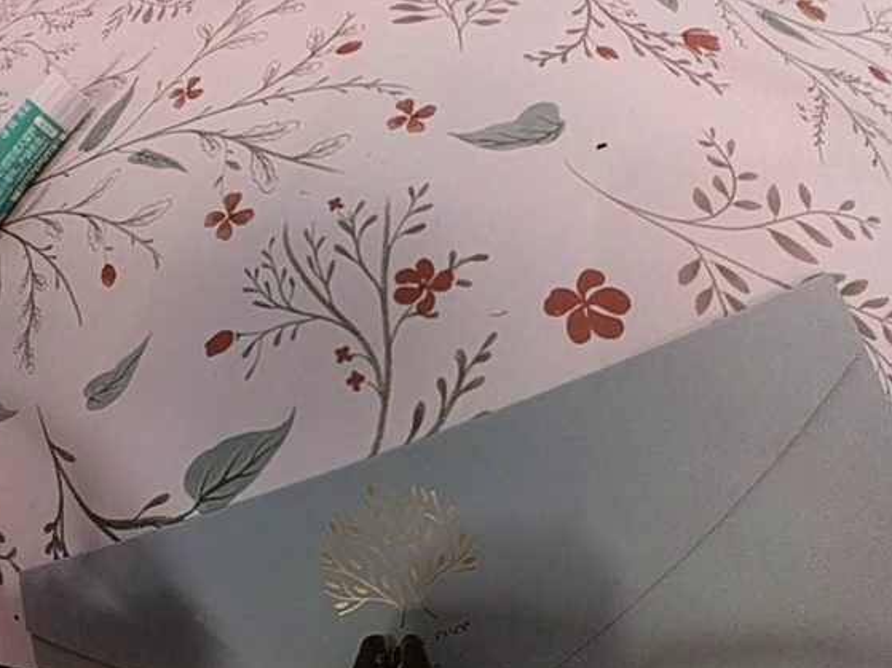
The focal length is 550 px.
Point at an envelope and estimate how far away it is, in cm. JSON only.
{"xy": [635, 563], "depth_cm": 8.8}
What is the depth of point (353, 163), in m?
0.131
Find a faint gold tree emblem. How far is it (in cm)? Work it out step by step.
Position in the image: (394, 544)
Opposite edges: (398, 609), (400, 492)
Size in pixels = √((400 - 398)² + (609 - 492)²) = 117 px
Real size ≈ 2.3 cm
Distance = focal length × real size / size in pixels = 550 × 2.3 / 117 = 10.8 cm
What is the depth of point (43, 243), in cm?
15.8
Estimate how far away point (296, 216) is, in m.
0.131
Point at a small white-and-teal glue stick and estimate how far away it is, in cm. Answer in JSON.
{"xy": [40, 126], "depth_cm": 15.5}
